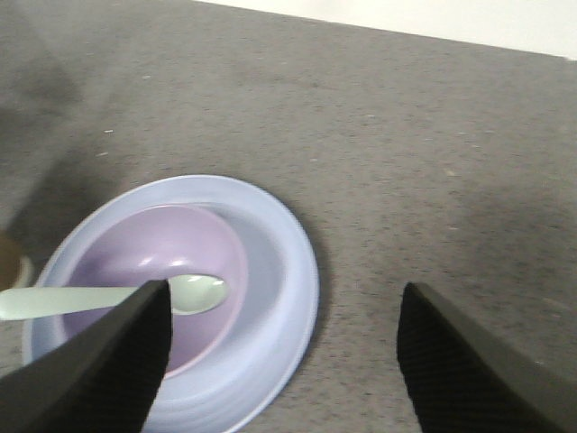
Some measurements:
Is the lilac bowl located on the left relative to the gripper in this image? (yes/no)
Yes
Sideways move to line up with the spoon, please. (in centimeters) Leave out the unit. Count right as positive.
-7.3
